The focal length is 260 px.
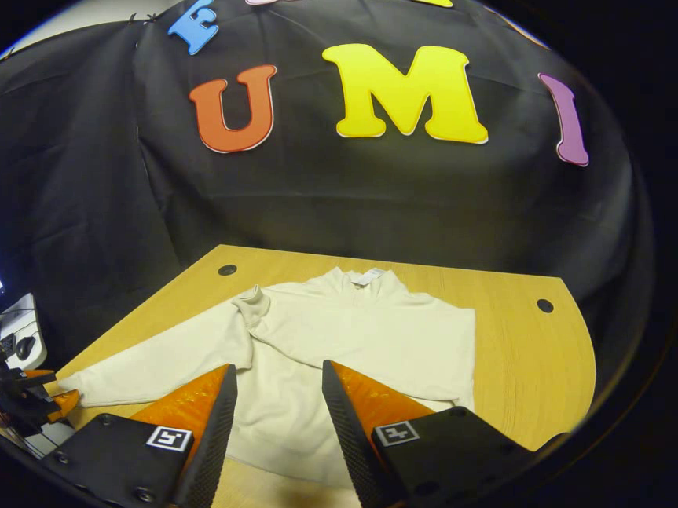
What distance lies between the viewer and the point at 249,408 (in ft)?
0.859

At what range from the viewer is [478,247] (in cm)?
60.5

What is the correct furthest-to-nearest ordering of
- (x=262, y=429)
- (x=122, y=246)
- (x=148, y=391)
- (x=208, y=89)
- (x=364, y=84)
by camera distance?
1. (x=122, y=246)
2. (x=208, y=89)
3. (x=364, y=84)
4. (x=148, y=391)
5. (x=262, y=429)

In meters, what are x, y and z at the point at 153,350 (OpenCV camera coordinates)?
(-0.358, 0.226, 0.369)

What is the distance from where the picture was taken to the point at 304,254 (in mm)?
746

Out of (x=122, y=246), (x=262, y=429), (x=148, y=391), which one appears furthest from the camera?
(x=122, y=246)

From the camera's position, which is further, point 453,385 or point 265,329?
point 265,329

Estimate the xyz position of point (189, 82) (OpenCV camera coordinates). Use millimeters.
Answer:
(-422, -640, 521)

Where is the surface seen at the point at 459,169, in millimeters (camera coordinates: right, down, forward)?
(296, -220, 519)

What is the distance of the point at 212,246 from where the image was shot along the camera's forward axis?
85.4cm

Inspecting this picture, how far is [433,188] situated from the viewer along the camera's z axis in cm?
56.3

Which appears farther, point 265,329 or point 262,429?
point 265,329

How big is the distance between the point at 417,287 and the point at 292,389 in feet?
1.251

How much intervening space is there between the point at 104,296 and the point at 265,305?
85.4cm

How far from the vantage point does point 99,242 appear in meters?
0.608

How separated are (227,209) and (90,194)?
20.73 inches

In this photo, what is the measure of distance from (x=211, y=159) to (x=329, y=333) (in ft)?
2.184

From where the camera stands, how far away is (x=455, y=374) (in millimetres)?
318

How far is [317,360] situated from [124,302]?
36.79 inches

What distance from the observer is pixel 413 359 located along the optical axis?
363mm

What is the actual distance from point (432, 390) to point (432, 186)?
48.2 cm

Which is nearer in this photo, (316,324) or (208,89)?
(316,324)

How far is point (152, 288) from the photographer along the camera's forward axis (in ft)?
2.588
